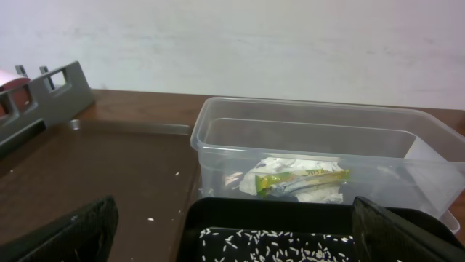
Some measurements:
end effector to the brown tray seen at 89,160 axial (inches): 9.8
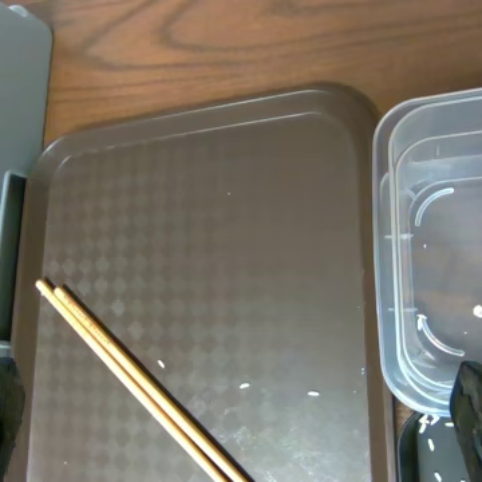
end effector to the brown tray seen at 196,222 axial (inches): 9.3
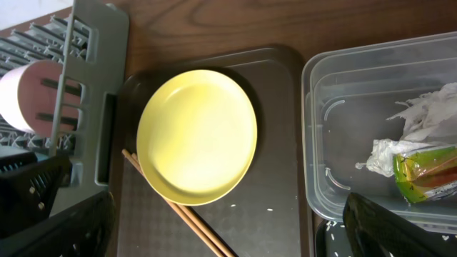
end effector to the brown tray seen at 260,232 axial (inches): 5.1
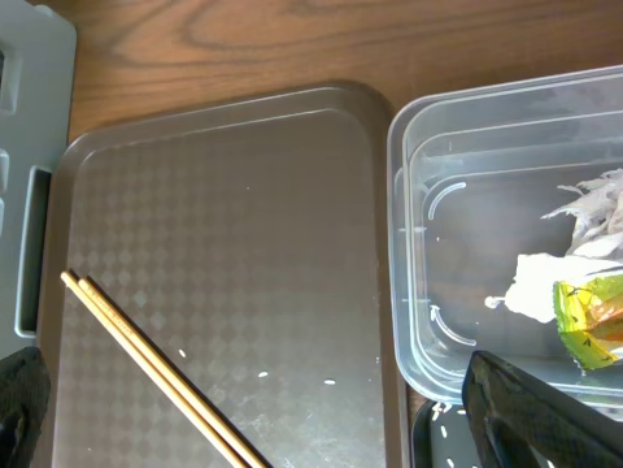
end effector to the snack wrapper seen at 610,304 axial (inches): 4.2
